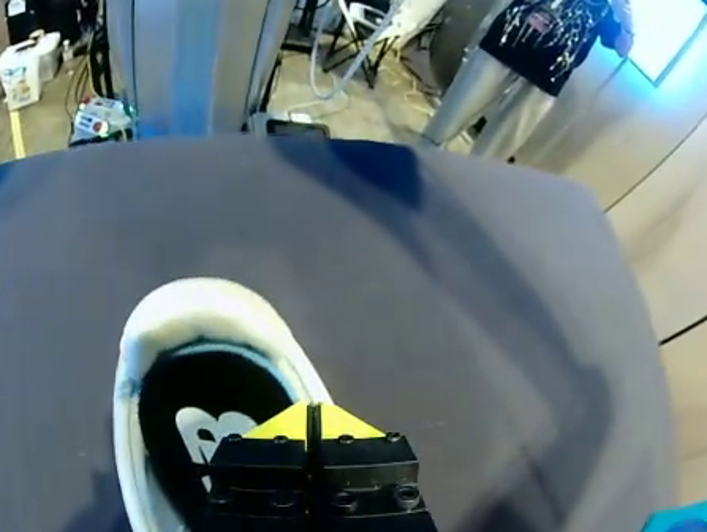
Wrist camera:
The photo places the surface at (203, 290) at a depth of 9 centimeters.
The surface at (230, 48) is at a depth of 44 centimeters.
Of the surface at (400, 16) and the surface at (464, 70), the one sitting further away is the surface at (400, 16).
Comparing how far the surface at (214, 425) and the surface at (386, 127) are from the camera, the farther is the surface at (386, 127).
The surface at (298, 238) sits 25 centimeters from the camera.
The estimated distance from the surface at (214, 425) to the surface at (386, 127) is 189 centimeters.
